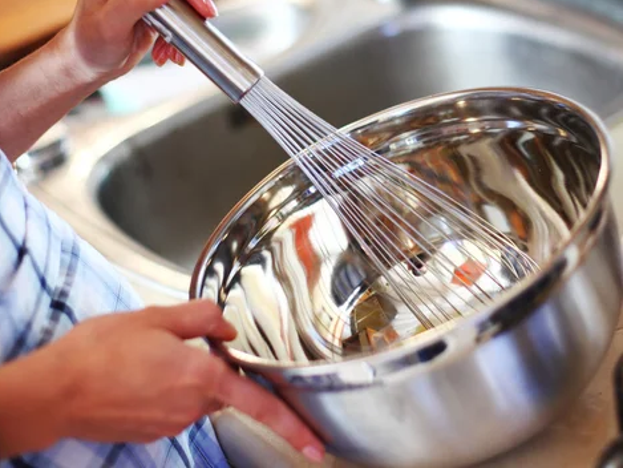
Of point (541, 245) and the bowl rim, the lower depth value goes to the bowl rim.
Comparing point (164, 317) and point (476, 249), the smaller distance from the camera belongs to point (164, 317).
Point (454, 232) sits 1107 mm from the camera.
The straight-line distance between the bowl rim @ (468, 322) and point (164, 317) is 200 mm.
Measured in 3D, the distance from point (541, 245) to point (454, 232) is 69 mm.
